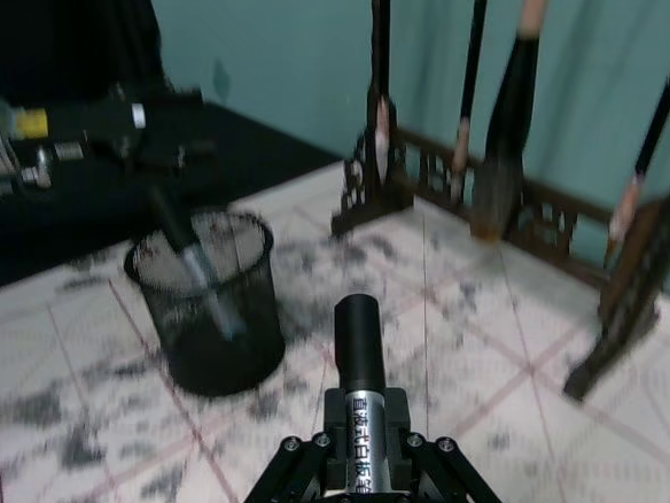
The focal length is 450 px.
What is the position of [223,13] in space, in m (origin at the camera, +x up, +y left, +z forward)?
(0.378, 0.177, 0.721)

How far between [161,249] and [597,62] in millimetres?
354

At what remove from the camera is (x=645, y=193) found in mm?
353

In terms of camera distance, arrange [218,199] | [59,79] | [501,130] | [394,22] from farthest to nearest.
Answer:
[59,79]
[218,199]
[394,22]
[501,130]

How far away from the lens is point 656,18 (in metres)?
0.310

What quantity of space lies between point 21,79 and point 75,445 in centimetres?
79.7

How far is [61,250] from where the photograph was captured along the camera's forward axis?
452mm

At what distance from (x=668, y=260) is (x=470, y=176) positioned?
0.525 ft

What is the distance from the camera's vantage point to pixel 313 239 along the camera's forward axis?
450 millimetres

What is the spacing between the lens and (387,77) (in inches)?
14.60

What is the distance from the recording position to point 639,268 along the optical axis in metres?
0.252

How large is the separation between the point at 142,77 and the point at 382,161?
73.6cm

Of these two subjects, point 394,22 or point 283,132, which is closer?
point 394,22

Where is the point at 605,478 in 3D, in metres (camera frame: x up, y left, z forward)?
(-0.124, -0.148, 0.240)

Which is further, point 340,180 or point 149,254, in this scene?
point 340,180

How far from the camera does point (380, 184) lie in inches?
17.63

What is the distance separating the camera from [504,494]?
23.7cm
